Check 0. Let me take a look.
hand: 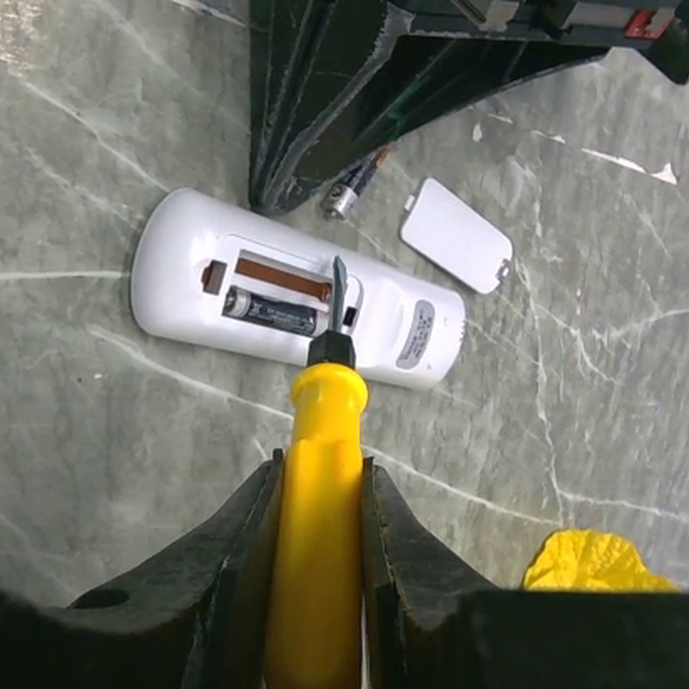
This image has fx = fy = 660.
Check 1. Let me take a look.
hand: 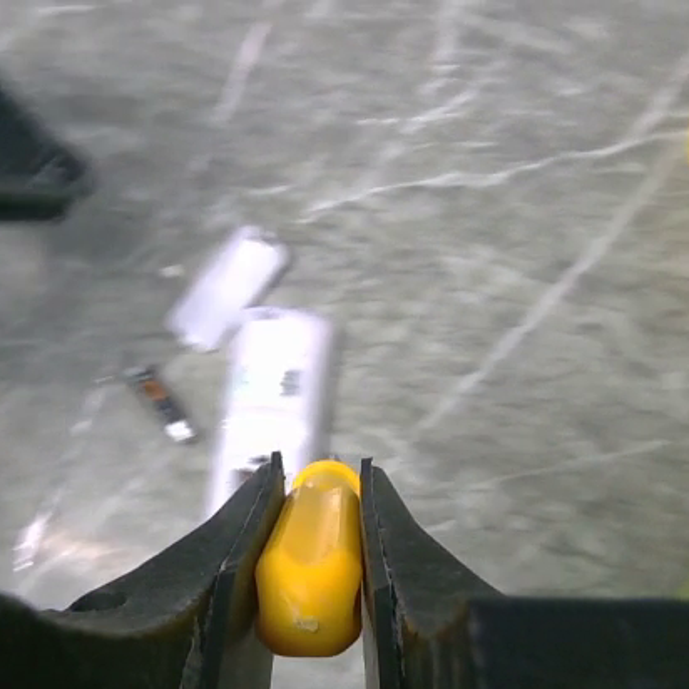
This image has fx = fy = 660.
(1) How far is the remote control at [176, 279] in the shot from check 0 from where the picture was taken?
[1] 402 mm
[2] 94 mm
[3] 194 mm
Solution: [3]
